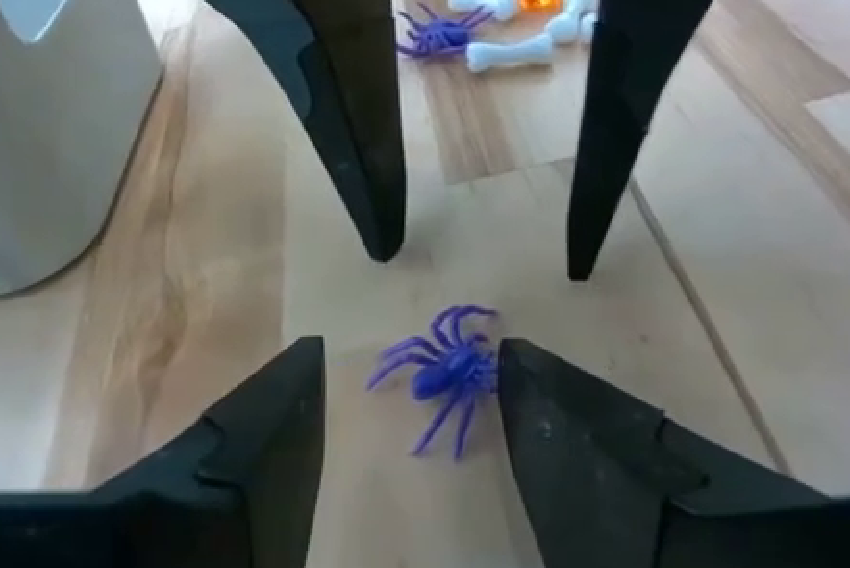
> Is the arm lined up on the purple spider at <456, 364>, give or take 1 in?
Yes
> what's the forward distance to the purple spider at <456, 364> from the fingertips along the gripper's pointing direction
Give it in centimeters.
1.4 cm.
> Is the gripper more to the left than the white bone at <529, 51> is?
Yes
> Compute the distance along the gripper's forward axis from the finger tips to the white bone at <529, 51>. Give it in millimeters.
97 mm forward.
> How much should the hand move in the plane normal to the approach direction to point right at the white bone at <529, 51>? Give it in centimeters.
4.0 cm right; 5.0 cm up.
